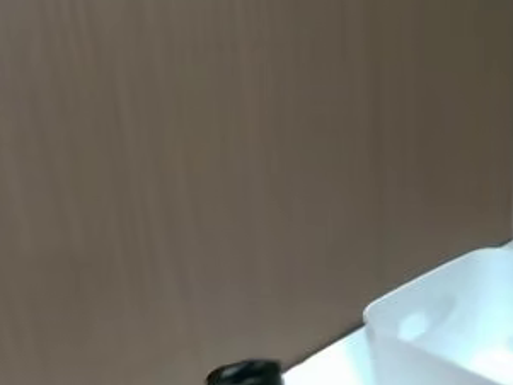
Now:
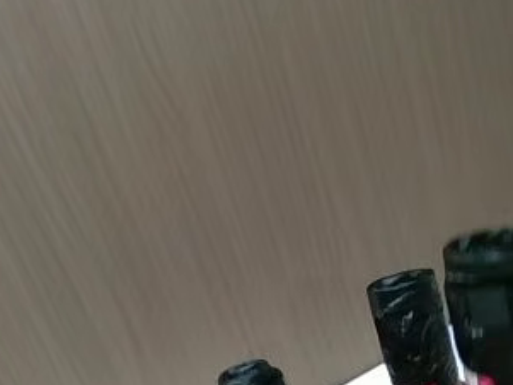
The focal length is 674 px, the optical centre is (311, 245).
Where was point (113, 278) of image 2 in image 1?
out of view
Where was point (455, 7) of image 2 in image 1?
[305, 64]
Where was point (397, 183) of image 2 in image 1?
[227, 239]
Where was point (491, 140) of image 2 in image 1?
[322, 201]
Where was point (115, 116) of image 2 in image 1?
out of view
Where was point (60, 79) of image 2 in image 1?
out of view
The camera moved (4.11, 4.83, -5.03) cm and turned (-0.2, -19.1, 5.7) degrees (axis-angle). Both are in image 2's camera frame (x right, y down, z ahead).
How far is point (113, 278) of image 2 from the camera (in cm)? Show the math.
Same point in image 1: out of view, so can't triangulate
Estimated depth ≈ 52.4 cm
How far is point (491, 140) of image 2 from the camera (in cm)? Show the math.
Same point in image 1: (322, 201)
Lens distortion: small
Without the rotation = (322, 201) rotated by (0.2, 19.1, -5.7) degrees = (551, 183)
Shift in x = 551 - 491 = 60 px
Pixels from centre = 551 - 311 = 240 px
Depth = (focal length × move right - pixels from centre × move ahead) / shift = (674 × 4.11 - 240 × (-5.03)) / 60 = (2770.14 - (-1207.2)) / 60 = 3977.34 / 60 = 66.3 cm
